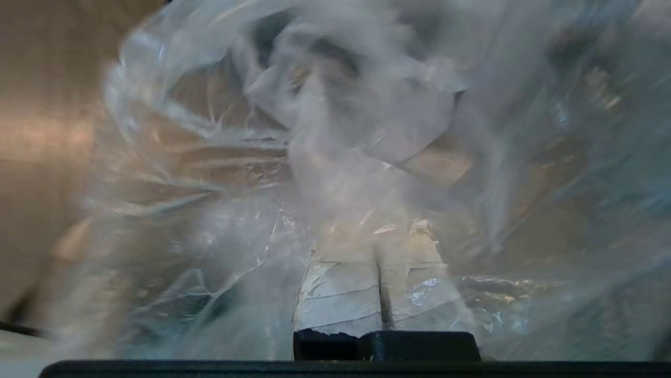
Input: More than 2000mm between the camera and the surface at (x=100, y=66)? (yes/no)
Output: No
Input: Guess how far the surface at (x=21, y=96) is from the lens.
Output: ~805mm
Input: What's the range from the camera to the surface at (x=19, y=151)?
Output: ~809mm
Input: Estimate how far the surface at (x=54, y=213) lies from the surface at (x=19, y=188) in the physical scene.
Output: ~117mm
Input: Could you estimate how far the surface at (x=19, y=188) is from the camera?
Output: ~811mm
